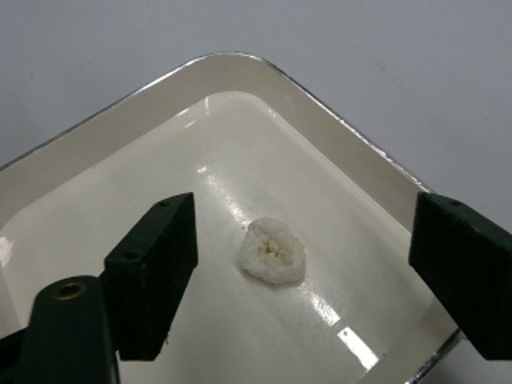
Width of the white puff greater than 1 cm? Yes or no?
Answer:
Yes.
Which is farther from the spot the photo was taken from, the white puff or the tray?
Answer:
tray
